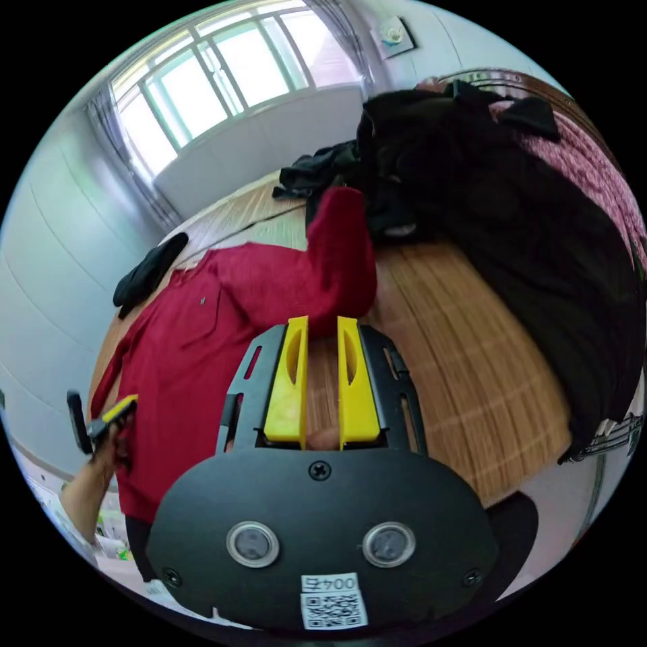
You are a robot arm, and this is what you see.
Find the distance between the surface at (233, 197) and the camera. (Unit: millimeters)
~1064 mm
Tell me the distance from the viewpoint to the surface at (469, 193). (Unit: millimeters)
~184 mm
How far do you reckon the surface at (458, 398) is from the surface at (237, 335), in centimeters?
~34.7 cm
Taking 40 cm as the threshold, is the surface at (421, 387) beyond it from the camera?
No
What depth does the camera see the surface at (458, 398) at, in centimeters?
~17.6 cm
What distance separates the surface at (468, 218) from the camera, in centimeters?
~22.1 cm
